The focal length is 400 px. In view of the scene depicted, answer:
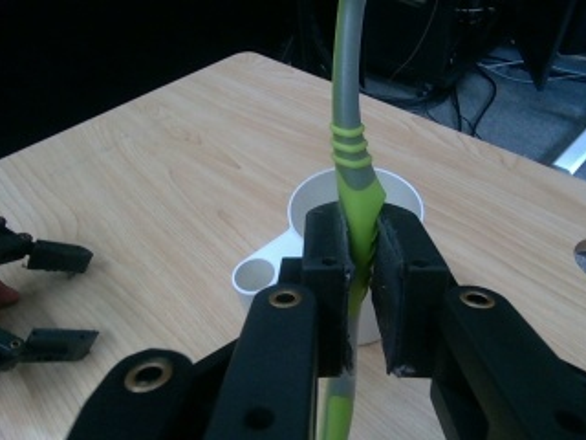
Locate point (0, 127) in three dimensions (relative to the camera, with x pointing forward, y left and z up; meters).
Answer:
(0.874, 0.614, 0.195)

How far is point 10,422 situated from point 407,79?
160.4 centimetres

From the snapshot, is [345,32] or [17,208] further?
[17,208]

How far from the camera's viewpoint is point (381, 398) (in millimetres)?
243

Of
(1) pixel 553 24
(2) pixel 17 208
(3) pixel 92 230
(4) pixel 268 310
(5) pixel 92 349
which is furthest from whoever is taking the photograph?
(1) pixel 553 24

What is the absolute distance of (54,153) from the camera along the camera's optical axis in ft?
1.557

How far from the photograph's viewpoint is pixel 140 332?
29.9cm

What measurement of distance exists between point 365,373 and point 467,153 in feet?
0.845

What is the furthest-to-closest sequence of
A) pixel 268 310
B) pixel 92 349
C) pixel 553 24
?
pixel 553 24 → pixel 92 349 → pixel 268 310

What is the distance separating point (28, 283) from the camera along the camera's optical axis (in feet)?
1.124

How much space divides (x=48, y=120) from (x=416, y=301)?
1067 millimetres

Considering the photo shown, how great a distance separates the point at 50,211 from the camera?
1.326 ft

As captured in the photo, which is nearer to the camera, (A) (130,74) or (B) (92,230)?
(B) (92,230)

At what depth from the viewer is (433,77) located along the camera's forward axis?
4.830ft

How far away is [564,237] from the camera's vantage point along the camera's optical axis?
12.24 inches

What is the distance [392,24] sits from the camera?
4.571 feet

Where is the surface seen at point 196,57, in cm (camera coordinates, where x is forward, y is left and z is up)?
(118.2, 27.9, 47.5)

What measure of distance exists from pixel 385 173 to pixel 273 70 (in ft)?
1.257

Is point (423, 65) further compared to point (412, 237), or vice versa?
point (423, 65)

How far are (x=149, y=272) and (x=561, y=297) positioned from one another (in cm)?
31.9

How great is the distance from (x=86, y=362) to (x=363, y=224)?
265mm

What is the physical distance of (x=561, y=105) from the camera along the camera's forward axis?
1.444 metres

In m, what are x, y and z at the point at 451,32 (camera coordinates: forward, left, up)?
(1.357, -0.557, 0.660)
